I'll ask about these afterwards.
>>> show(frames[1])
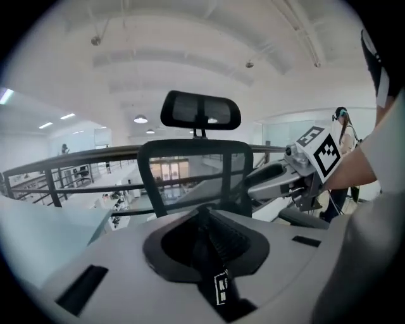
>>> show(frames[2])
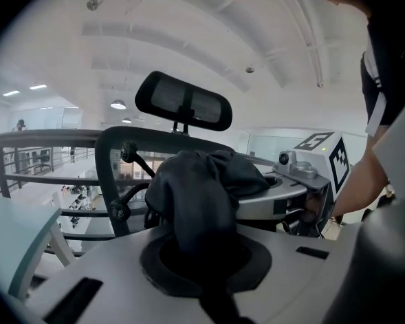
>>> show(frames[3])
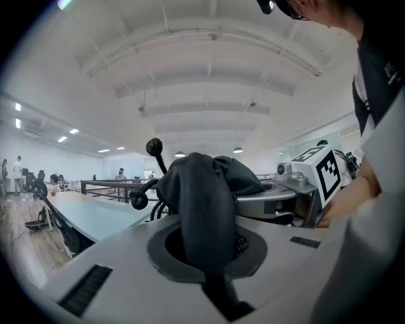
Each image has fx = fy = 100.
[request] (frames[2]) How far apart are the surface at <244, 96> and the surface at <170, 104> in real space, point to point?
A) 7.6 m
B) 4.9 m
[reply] B)
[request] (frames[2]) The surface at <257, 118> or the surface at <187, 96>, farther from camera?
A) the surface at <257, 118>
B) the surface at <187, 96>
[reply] A)
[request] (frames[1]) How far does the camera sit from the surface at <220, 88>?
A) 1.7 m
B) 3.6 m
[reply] B)
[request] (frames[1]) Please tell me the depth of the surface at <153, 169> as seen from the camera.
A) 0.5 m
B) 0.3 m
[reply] B)
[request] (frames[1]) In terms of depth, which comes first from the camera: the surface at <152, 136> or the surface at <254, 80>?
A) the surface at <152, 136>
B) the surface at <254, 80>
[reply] B)
